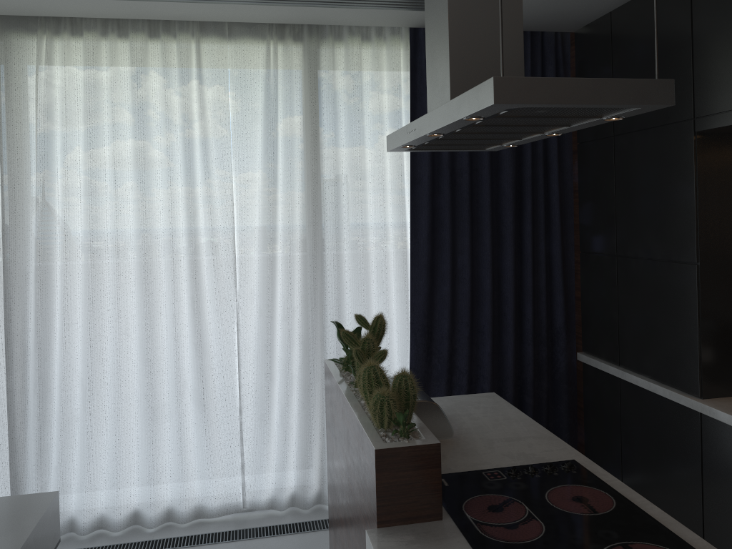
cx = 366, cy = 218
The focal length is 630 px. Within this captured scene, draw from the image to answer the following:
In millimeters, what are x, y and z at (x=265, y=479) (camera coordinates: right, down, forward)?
(-524, 1363, 3295)

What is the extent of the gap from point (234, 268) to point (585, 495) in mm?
2049

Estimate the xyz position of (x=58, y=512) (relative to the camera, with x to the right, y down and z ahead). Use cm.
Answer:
(-121, 116, 248)

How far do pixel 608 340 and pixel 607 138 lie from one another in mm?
1042

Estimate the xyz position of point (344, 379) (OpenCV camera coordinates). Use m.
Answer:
(-0.08, 0.59, 2.30)

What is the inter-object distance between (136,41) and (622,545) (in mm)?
2932

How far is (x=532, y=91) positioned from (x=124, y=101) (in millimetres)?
2438

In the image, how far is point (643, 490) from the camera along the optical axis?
3.01 meters

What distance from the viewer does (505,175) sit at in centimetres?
348

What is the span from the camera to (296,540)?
10.0ft

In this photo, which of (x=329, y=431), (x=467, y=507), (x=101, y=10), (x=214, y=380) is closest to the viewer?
(x=467, y=507)

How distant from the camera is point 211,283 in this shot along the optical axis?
3.26m

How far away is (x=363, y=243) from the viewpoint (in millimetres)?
3360

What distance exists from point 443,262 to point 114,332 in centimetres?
173

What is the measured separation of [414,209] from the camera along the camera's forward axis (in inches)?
134

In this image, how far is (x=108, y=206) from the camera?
318cm

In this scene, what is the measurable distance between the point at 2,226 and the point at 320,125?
5.39 ft

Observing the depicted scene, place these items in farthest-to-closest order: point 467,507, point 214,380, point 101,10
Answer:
point 214,380 > point 101,10 > point 467,507

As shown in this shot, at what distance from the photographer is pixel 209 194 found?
10.6 ft

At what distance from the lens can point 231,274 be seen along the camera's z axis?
327 centimetres

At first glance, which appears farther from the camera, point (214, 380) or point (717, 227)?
point (214, 380)

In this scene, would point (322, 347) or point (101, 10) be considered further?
point (322, 347)
